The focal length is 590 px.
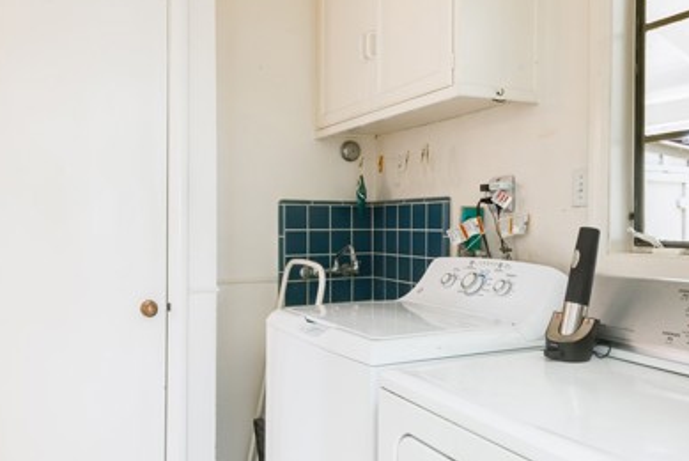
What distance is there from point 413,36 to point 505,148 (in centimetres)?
50

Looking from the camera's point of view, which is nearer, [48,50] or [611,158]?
[611,158]

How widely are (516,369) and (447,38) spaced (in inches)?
42.1

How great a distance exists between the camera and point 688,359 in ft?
4.12

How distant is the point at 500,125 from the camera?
2.10m

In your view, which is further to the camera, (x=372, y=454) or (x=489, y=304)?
(x=489, y=304)

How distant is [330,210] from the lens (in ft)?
9.31

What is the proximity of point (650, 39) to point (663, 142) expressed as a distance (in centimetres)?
31

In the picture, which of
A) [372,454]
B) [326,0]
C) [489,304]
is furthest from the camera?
[326,0]

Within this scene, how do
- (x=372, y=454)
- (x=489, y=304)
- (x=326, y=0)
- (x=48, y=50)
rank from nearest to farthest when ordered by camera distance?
(x=372, y=454) < (x=489, y=304) < (x=48, y=50) < (x=326, y=0)

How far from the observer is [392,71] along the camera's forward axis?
216 centimetres

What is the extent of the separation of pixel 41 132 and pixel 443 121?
149 cm

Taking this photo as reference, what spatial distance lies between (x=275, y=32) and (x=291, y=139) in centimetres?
48

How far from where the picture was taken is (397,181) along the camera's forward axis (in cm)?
275

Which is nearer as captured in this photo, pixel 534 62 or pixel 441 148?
pixel 534 62

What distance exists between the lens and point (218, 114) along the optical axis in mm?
2641

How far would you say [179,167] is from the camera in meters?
2.26

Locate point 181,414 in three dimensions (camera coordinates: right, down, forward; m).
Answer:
(-0.62, 0.69, 2.25)

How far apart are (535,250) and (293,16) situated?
160 centimetres

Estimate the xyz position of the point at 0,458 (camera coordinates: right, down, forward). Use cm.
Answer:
(-116, 77, 202)

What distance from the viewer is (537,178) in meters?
1.95

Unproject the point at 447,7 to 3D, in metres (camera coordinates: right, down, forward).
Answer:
(0.32, -0.69, 1.86)

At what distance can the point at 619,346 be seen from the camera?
142 cm
